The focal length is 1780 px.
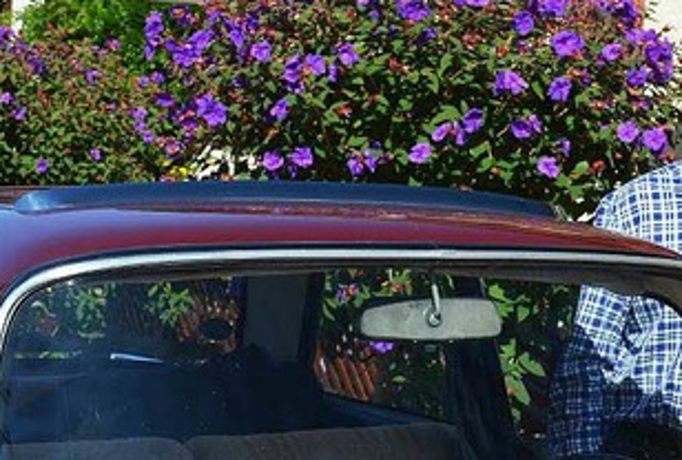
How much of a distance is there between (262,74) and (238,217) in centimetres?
340

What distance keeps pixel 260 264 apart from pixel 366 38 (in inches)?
135

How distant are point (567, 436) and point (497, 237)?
1.28ft

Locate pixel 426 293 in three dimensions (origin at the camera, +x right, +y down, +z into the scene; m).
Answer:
(0.14, 0.10, 2.95)

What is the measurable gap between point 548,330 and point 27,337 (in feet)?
3.42

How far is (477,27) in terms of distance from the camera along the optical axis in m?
6.13

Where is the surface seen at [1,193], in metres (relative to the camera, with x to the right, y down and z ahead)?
(-0.73, -0.08, 3.80)

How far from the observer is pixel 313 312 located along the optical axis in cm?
308

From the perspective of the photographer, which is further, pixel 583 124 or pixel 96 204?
pixel 583 124

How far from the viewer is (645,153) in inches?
244

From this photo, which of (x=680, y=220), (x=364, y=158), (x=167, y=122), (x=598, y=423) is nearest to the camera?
(x=598, y=423)

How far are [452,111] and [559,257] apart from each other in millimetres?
3066

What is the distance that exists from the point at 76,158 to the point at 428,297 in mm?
7314

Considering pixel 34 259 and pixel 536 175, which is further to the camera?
pixel 536 175

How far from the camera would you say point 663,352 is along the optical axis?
10.7 ft

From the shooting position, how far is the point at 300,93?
611 cm

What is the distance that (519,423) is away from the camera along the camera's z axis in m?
3.12

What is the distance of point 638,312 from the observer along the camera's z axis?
10.3ft

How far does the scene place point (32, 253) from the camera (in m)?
2.74

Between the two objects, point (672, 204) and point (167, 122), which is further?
point (167, 122)

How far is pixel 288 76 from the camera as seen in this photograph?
6.10 metres

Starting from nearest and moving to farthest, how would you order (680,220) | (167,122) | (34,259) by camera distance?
(34,259) < (680,220) < (167,122)

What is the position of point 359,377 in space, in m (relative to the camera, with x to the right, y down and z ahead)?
(0.03, 0.27, 3.23)
